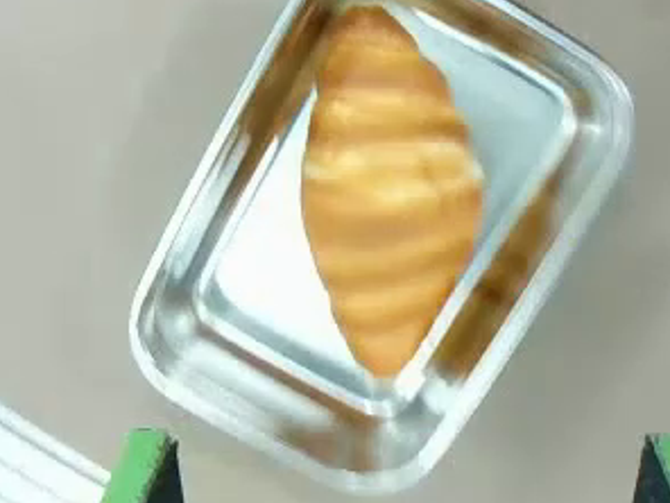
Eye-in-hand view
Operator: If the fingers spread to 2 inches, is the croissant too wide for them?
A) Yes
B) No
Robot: A
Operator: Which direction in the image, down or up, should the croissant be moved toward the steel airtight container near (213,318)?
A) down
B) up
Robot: A
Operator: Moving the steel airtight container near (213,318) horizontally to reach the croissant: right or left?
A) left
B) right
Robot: B
